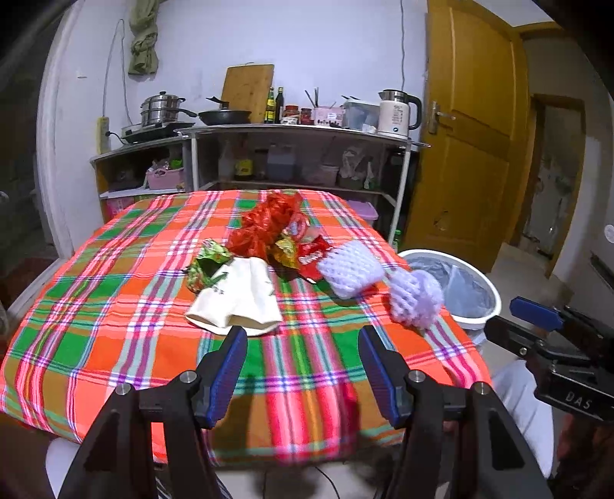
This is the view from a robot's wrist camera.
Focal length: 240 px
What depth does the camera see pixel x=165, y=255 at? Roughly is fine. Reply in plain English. Pixel x=165, y=255 sits 0.31 m from the camera.
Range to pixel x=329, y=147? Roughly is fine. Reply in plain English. From the viewpoint of this photo, pixel x=329, y=147 is 1.33 m away.
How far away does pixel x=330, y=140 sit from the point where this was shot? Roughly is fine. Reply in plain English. The camera depth at pixel x=330, y=140 is 1.30 m.
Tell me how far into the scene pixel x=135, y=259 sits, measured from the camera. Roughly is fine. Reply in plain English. Pixel x=135, y=259 lies at roughly 0.29 m from the camera.
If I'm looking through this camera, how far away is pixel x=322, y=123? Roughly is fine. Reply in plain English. Relative to the camera, pixel x=322, y=123 sits at a depth of 1.02 m.
